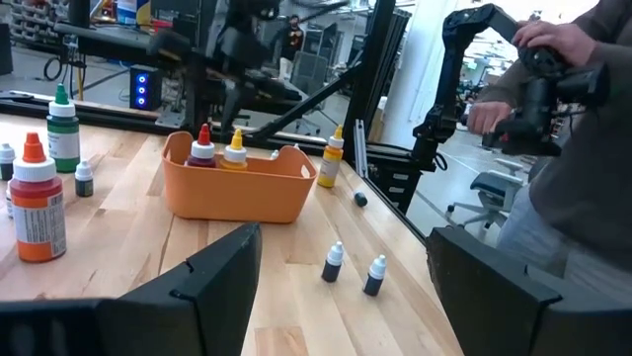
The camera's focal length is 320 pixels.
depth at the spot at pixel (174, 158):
45.9 cm
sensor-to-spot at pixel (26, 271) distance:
30.3 cm
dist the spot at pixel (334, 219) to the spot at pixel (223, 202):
18.3 cm
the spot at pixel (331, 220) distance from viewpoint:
51.7 cm
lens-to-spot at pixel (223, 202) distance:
42.7 cm
